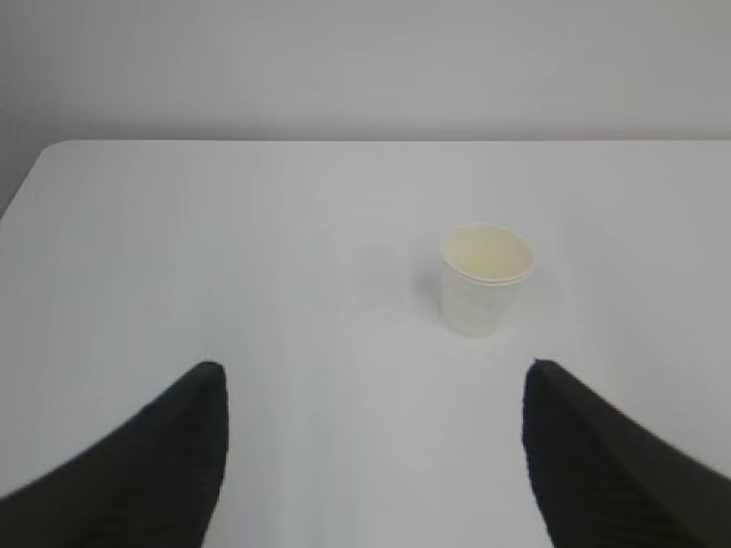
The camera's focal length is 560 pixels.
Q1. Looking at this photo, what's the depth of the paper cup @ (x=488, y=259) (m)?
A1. Looks like 0.502 meters.

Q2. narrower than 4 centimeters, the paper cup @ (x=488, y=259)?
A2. no

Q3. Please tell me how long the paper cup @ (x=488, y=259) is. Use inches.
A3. That's around 3.9 inches.

